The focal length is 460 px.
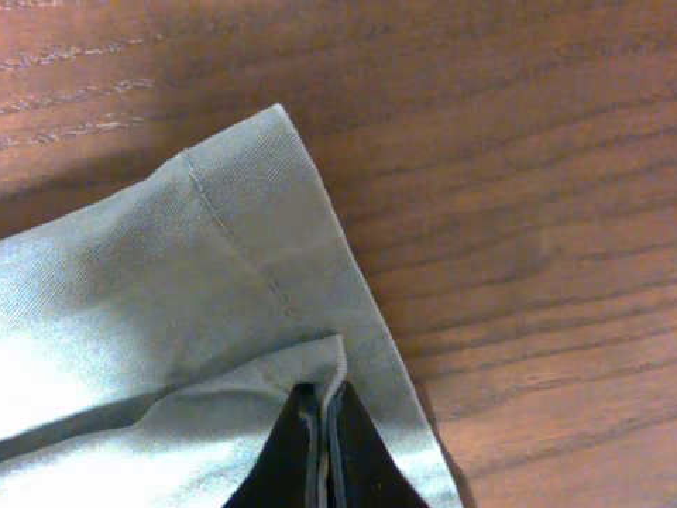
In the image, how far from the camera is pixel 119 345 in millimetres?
93

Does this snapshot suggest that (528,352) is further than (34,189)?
Yes

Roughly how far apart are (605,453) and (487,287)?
5.5 cm

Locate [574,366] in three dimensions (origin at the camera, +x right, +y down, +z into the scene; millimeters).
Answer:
(55, 26, 109)

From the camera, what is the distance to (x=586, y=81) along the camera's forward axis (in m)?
0.096

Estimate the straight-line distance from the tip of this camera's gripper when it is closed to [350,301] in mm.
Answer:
25

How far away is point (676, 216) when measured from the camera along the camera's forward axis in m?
0.105

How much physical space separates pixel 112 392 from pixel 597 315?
11.0 cm

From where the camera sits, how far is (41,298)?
0.291 feet

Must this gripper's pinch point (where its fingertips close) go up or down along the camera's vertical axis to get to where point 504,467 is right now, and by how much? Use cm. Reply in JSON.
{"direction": "down", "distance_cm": 1.7}

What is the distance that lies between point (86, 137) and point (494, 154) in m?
0.082

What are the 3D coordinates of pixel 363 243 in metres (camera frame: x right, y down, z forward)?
(0.005, -0.002, 0.097)

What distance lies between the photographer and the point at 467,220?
0.324 feet

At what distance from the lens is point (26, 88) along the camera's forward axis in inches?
3.27

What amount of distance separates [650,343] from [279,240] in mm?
91

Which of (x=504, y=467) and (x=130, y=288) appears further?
(x=504, y=467)

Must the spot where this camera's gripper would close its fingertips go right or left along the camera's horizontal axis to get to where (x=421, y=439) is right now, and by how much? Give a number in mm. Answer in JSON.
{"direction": "right", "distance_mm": 23}

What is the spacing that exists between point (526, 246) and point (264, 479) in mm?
73

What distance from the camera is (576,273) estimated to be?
10.4 centimetres

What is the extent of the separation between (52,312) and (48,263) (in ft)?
0.034

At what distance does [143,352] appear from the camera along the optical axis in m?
0.094

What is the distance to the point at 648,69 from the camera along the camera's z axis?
0.319ft

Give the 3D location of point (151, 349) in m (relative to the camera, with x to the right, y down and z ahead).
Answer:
(-0.039, 0.020, 0.094)

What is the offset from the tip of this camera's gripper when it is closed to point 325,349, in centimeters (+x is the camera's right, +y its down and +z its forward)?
(0.1, -1.4, 0.2)
